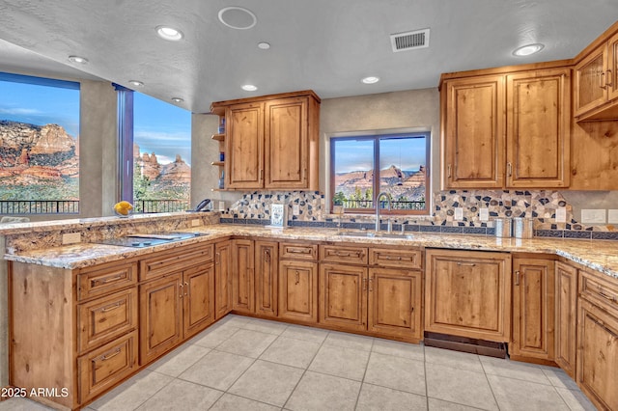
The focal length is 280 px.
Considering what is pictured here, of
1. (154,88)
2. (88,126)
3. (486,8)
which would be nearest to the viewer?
(486,8)

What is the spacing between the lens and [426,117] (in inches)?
118

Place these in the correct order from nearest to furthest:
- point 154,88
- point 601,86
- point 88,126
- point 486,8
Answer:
1. point 486,8
2. point 601,86
3. point 154,88
4. point 88,126

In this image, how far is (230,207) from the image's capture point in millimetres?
3842

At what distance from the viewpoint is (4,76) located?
163 inches

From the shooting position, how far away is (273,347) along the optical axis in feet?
7.79

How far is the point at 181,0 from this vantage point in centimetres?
165

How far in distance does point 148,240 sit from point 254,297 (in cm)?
119

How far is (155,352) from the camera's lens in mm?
2092

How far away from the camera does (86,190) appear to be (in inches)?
174

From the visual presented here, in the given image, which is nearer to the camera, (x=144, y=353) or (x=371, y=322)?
(x=144, y=353)

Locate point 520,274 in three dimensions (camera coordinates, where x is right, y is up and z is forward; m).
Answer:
(1.62, -0.53, 2.15)

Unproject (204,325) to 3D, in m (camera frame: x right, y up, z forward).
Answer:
(-0.98, -1.13, 2.64)

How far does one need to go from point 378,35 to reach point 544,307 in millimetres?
2344

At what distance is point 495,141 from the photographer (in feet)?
8.27

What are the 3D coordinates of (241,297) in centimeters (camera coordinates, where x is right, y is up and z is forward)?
(-71, -98, 300)

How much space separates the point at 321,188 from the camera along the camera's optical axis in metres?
3.40

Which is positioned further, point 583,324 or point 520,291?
point 520,291

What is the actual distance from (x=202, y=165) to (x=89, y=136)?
6.73 feet

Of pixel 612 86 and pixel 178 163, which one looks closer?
pixel 612 86

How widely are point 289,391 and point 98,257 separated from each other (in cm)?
144

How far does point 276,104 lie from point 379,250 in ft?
6.52

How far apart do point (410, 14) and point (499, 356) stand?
2.59m
